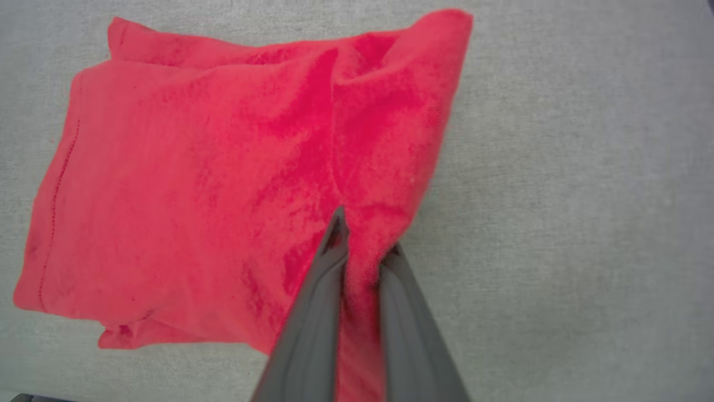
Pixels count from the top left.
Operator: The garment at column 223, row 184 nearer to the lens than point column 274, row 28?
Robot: yes
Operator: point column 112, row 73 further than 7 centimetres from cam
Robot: yes
